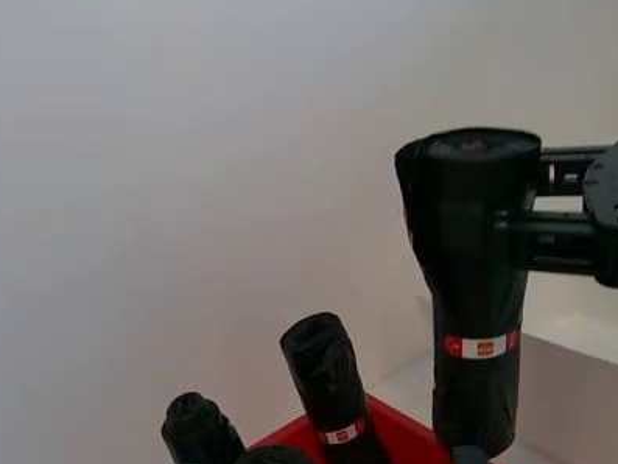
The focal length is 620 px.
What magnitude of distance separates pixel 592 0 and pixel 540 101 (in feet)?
0.435

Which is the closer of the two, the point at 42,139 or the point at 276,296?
the point at 42,139

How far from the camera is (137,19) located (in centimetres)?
47.5

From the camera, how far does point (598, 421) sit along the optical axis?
15.31 inches

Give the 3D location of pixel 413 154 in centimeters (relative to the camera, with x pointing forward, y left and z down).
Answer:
(25.6, -4.3, -3.1)

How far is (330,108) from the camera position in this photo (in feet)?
1.845

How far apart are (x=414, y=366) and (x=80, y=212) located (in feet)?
1.194

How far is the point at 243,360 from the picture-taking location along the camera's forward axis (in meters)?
0.547

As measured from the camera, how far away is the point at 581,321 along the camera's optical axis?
0.612 m

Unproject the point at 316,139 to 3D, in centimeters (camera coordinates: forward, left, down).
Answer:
(55.9, -0.7, -8.3)

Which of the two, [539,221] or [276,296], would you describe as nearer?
[539,221]

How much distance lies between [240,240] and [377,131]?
0.170 meters

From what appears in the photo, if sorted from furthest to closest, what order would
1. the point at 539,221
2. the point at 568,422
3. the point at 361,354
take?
1. the point at 361,354
2. the point at 568,422
3. the point at 539,221

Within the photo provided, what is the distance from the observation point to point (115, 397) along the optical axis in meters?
0.492

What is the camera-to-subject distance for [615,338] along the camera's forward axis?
0.573 m

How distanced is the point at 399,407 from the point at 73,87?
1.293 ft

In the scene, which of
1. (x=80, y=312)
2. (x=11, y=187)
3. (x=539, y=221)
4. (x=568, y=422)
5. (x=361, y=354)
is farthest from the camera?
(x=361, y=354)

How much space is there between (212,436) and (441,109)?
41.1 centimetres

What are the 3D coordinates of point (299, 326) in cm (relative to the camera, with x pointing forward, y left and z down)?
(41.3, 0.6, 6.4)

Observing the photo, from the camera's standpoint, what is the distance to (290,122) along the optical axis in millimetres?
545

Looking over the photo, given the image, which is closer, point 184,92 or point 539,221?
point 539,221

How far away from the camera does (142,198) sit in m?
0.489

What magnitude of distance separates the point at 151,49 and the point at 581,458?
0.437 meters
